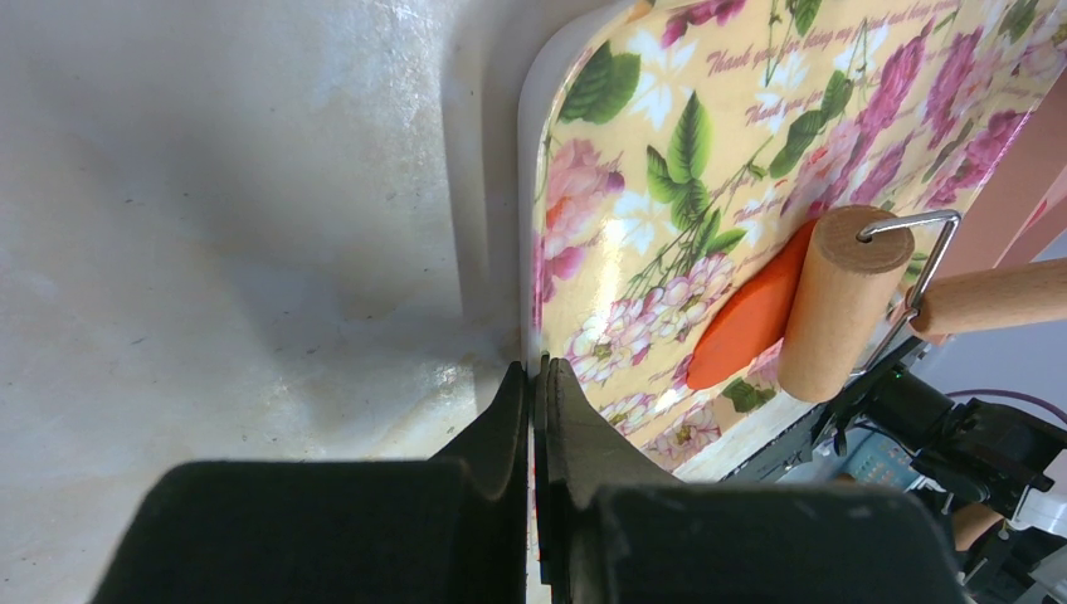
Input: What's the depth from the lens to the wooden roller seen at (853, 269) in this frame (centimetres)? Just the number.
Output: 18.6
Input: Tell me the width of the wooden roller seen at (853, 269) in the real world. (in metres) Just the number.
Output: 0.031
